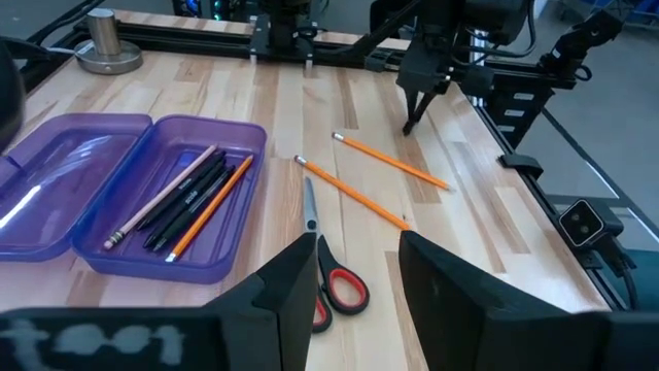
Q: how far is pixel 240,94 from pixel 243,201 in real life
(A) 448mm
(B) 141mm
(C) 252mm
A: C
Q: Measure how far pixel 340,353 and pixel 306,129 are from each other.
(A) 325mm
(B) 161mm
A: A
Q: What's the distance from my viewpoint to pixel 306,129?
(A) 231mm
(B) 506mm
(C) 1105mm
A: B
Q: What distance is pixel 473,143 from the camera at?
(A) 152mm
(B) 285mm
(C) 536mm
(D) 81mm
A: C
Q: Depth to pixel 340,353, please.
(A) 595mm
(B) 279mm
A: B
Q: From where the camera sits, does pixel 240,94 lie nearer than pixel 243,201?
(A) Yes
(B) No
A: B
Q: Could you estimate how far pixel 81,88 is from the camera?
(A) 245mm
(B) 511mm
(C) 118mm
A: B
